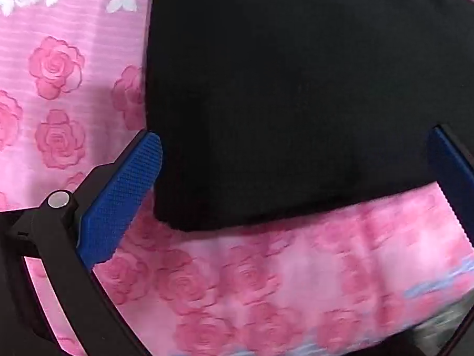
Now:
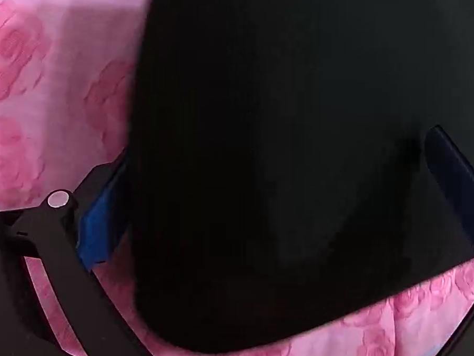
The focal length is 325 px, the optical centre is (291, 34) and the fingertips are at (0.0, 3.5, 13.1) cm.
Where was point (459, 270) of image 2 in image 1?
[425, 201]
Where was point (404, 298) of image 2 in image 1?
[373, 227]
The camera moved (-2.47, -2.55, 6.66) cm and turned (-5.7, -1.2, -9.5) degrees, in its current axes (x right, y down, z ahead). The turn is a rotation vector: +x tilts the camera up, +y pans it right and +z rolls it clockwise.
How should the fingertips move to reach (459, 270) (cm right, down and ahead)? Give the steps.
Match in image 1: (425, 201)
Lens distortion: too large to triangulate
Depth ≈ 14.9 cm
Right of the camera ≈ 11.0 cm
Down from the camera ≈ 15.4 cm
Offset = (right, down, depth) − fingertips = (11.0, 15.4, 14.9) − (0.0, 3.5, 13.1) = (11.0, 11.9, 1.8) cm
Would closing now pinch that exact spot? no
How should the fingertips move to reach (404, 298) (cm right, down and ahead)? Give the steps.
Match in image 1: (373, 227)
Lens distortion: too large to triangulate
Depth ≈ 12.4 cm
Right of the camera ≈ 6.1 cm
Down from the camera ≈ 14.2 cm
Offset = (right, down, depth) − fingertips = (6.1, 14.2, 12.4) − (0.0, 3.5, 13.1) = (6.1, 10.7, -0.7) cm
Would closing now pinch that exact spot? no
